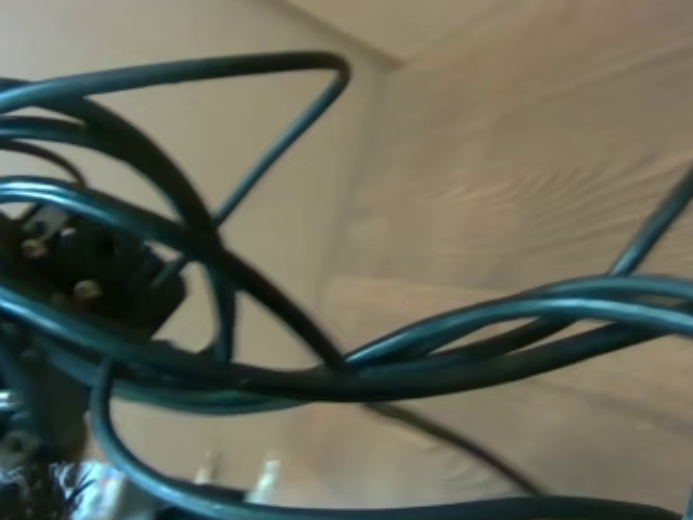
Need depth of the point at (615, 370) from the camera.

444mm.

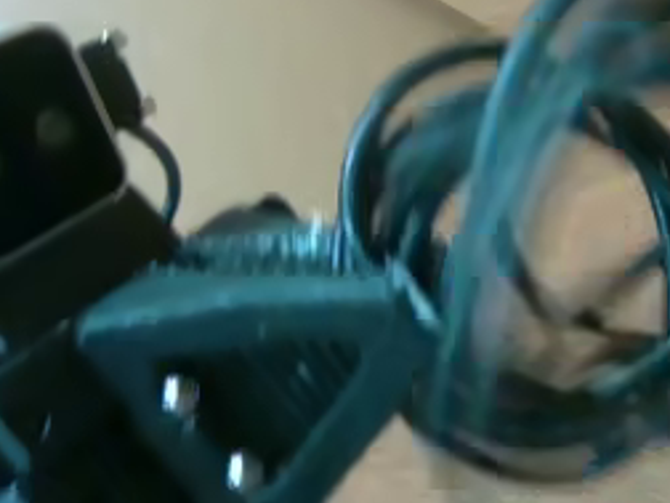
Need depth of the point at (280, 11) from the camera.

1085mm.

